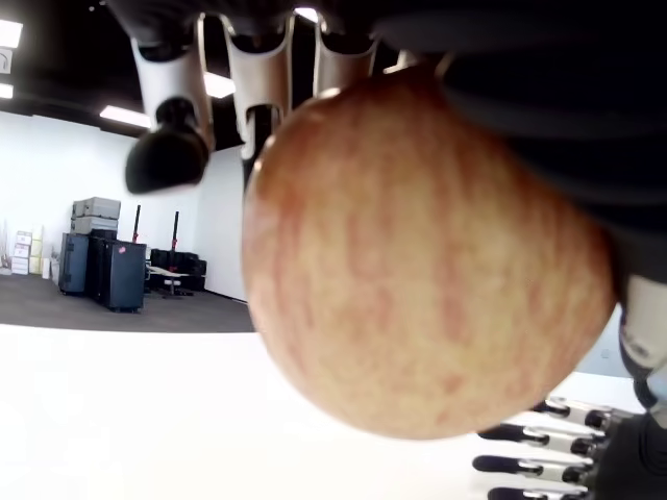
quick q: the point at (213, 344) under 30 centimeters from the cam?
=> no
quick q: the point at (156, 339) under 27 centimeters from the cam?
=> no
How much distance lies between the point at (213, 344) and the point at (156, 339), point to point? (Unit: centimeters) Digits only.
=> 9
